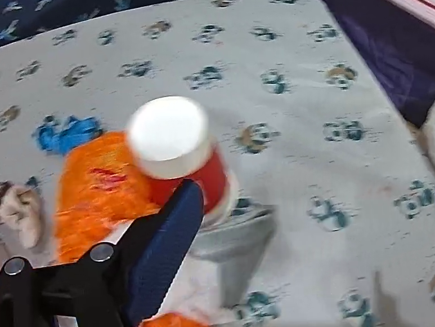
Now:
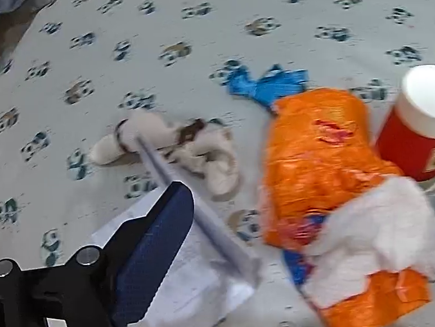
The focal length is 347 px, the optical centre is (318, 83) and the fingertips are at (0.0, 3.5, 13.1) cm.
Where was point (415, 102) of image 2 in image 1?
[138, 146]
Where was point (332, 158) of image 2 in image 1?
[101, 206]
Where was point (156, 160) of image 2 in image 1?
out of view
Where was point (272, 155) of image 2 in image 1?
[58, 208]
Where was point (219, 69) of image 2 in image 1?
[39, 126]
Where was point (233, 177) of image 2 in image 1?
[35, 232]
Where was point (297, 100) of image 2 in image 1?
[80, 150]
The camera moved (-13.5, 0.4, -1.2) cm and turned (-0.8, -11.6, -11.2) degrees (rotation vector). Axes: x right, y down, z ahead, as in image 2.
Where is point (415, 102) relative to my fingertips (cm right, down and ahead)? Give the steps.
Match in image 1: (138, 146)
Lens distortion: too large to triangulate
Depth by eye ≈ 21.2 cm
Right of the camera ≈ 6.1 cm
Down from the camera ≈ 1.2 cm
Offset = (right, down, depth) - fingertips = (6.1, 1.2, 21.2) - (0.0, 3.5, 13.1) = (6.1, -2.3, 8.1) cm
Is that point where the fingertips would close? no
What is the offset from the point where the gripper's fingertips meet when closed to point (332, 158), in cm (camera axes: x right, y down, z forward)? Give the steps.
Match in image 1: (101, 206)
Lens distortion: too large to triangulate
Depth by eye ≈ 24.2 cm
Right of the camera = (x - centre x) × depth / focal length = (332 - 318) × 24.2 / 347 = 1.0 cm
Down from the camera = (y - centre y) × depth / focal length = (158 - 83) × 24.2 / 347 = 5.2 cm
Offset = (right, down, depth) - fingertips = (1.0, 5.2, 24.2) - (0.0, 3.5, 13.1) = (1.0, 1.7, 11.1) cm
Is that point where the fingertips would close? no
